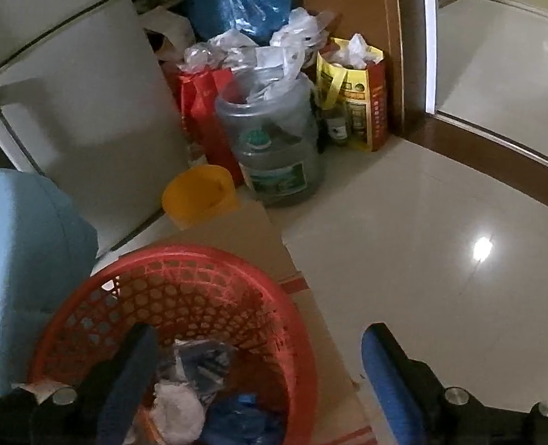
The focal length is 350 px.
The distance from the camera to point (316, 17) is 40 inches.
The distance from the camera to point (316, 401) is 7 inches.
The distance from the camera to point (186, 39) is 43 inches.
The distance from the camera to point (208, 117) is 40 inches.
